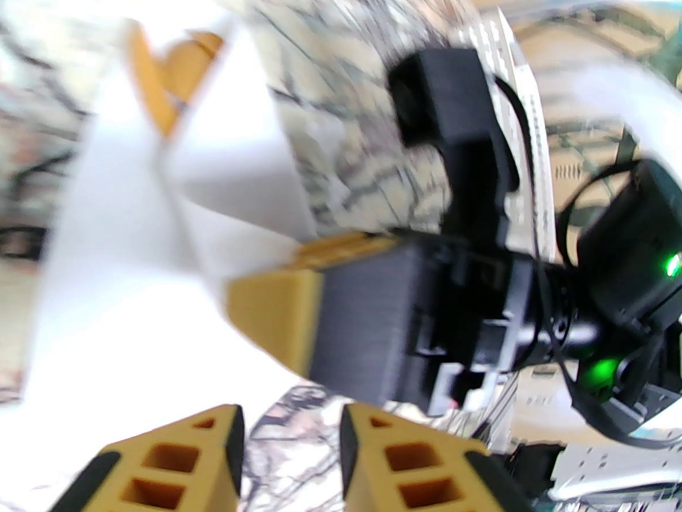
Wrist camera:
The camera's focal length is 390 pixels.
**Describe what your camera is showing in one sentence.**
A black robot arm with a yellow-orange gripper reaches in from the right over a folded white sheet on a patterned surface, with another yellow-orange piece at the top left and two yellow-and-black gripper fingers at the bottom edge.

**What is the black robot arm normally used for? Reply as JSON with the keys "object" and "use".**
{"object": "black robot arm", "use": "moving, gripping and handling objects"}

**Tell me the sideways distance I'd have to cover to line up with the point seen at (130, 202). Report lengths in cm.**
5.7 cm to the left.

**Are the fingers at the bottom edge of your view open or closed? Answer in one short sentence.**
They are open, with a gap between them.

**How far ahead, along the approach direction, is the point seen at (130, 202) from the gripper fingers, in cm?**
7.6 cm.

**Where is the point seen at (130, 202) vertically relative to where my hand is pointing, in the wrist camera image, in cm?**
2.5 cm up.

